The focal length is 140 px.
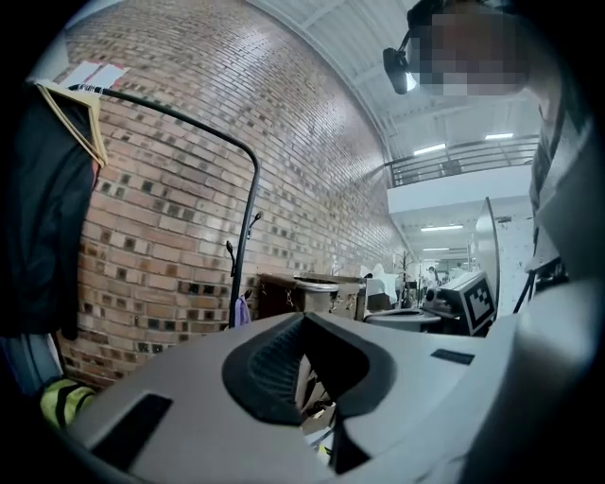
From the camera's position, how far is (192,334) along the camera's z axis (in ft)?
1.59

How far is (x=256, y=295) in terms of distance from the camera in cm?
73.3

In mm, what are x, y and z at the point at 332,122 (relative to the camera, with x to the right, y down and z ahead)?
(365, -1525, 1493)

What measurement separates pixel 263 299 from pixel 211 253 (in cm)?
33.3

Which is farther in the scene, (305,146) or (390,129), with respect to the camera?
(390,129)

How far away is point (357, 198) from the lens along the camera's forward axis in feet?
5.72

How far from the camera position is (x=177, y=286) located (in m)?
0.47

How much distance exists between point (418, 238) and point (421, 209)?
2303 mm

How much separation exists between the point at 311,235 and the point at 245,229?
0.65m

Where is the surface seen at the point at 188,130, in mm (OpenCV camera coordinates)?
(-577, -557, 491)

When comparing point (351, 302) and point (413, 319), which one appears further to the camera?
point (351, 302)

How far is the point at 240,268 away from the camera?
1.505 feet

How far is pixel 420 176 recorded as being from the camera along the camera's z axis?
114.61 inches

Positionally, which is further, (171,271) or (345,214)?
(345,214)

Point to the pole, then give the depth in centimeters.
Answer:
(241, 236), 47.4 centimeters

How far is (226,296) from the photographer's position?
2.036ft

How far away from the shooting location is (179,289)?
1.566ft

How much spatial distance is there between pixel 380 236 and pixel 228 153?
2498 mm
